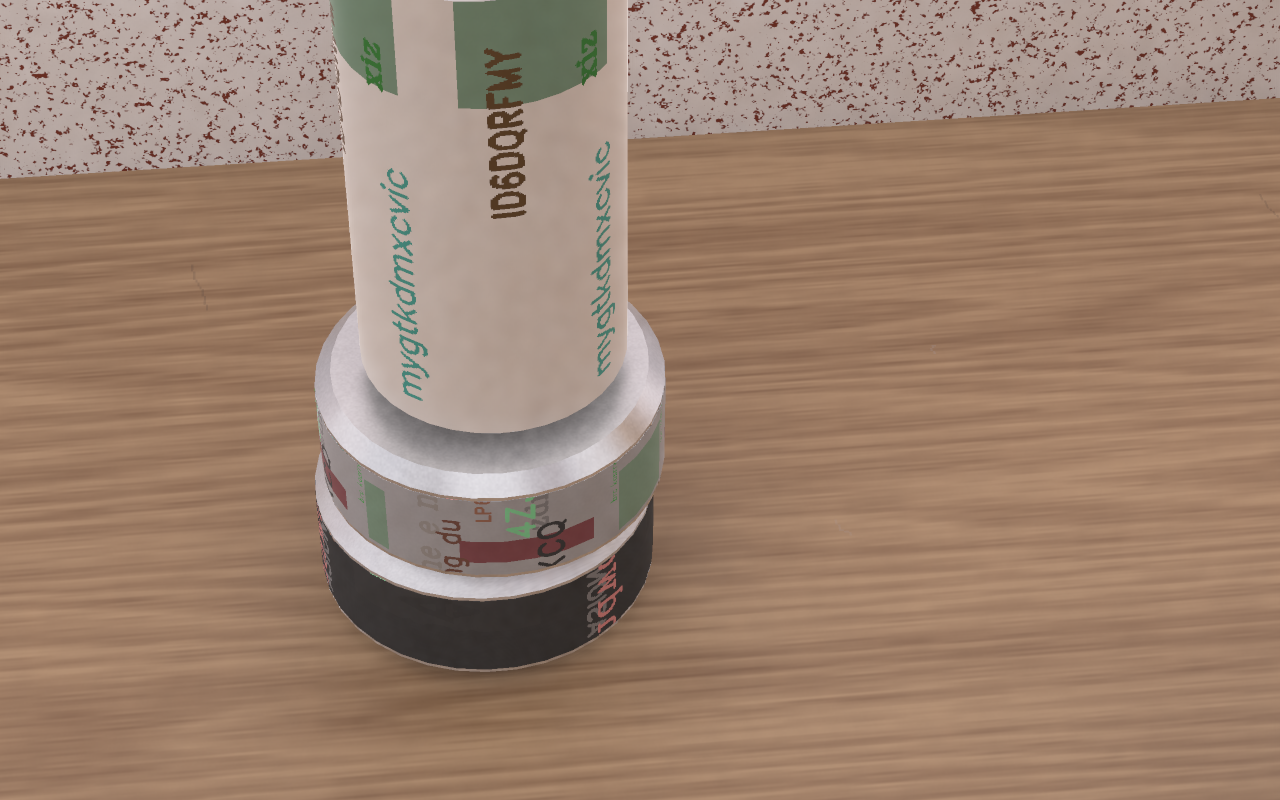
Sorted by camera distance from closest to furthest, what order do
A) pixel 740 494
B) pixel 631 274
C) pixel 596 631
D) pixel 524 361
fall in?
pixel 524 361 < pixel 596 631 < pixel 740 494 < pixel 631 274

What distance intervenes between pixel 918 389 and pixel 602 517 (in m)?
0.138

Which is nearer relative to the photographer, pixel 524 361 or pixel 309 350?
pixel 524 361

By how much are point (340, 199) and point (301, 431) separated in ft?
0.322

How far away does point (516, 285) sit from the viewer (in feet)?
2.025

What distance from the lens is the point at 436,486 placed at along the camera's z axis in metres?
0.647

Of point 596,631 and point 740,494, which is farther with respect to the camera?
point 740,494

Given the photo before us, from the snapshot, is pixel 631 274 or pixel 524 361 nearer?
pixel 524 361

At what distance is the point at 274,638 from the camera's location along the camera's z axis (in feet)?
2.305

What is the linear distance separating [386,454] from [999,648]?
0.542 feet

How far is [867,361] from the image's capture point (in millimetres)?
777

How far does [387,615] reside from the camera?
2.248ft

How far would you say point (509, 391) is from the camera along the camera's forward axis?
639 millimetres

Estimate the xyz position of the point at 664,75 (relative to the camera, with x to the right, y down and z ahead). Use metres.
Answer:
(0.007, -0.097, 0.833)

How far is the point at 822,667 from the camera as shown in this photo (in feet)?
2.285

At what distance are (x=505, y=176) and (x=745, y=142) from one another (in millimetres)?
261

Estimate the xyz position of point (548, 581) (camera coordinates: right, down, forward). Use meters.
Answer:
(-0.022, 0.044, 0.674)

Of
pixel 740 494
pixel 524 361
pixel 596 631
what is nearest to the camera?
pixel 524 361

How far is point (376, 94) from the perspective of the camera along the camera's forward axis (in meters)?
0.589

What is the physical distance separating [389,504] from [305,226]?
0.182 metres

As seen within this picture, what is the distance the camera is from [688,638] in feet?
2.307

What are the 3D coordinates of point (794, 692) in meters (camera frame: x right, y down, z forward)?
(0.038, 0.072, 0.691)

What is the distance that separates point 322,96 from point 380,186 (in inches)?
8.86
